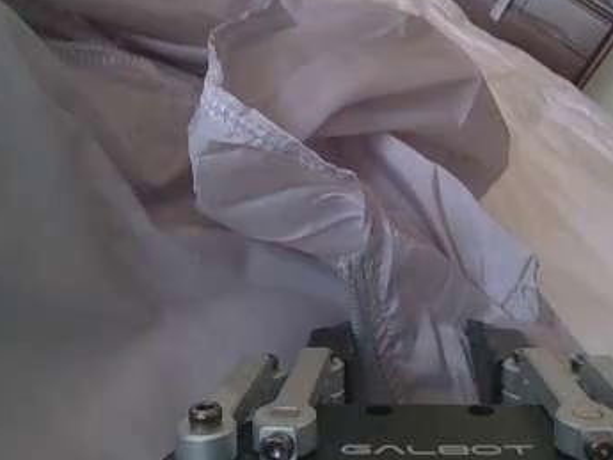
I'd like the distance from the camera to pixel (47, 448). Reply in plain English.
Pixel (47, 448) is at a depth of 148 millimeters.
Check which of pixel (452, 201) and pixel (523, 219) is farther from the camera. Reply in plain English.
Of the two, pixel (452, 201) and pixel (523, 219), the farther is pixel (523, 219).
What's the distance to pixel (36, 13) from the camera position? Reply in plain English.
The distance between the camera and pixel (36, 13) comes out to 261 millimeters.
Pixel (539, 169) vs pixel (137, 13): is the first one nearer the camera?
Nope.
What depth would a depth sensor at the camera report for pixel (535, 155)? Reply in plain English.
From the lens, pixel (535, 155) is about 608 millimeters away.
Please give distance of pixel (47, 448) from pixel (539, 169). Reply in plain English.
The distance separating pixel (47, 448) and pixel (539, 169) is roughly 507 millimeters.
